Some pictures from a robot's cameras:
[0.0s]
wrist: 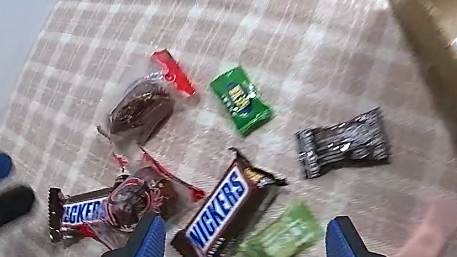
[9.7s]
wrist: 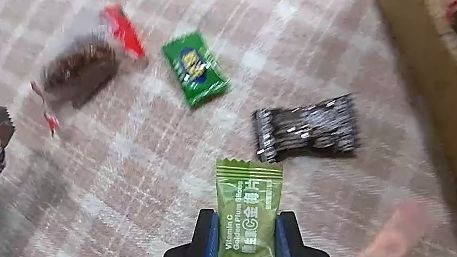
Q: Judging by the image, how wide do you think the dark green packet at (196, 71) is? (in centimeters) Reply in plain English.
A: Close to 2.4 centimeters.
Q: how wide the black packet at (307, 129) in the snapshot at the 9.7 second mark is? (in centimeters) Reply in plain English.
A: About 2.4 centimeters, judging by the image.
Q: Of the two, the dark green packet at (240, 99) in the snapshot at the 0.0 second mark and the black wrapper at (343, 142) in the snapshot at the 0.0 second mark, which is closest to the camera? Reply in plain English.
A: The black wrapper is closer to the camera.
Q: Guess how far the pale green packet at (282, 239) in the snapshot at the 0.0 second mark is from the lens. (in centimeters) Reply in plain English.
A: Its depth is about 17.9 centimeters.
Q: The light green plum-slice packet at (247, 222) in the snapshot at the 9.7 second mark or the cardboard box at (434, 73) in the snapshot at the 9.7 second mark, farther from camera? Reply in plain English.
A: That would be the cardboard box.
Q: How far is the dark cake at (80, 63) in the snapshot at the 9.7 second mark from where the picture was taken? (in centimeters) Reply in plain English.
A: Depth: 17.4 centimeters.
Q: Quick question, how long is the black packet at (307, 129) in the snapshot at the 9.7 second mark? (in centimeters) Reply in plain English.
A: It's about 5.1 centimeters long.
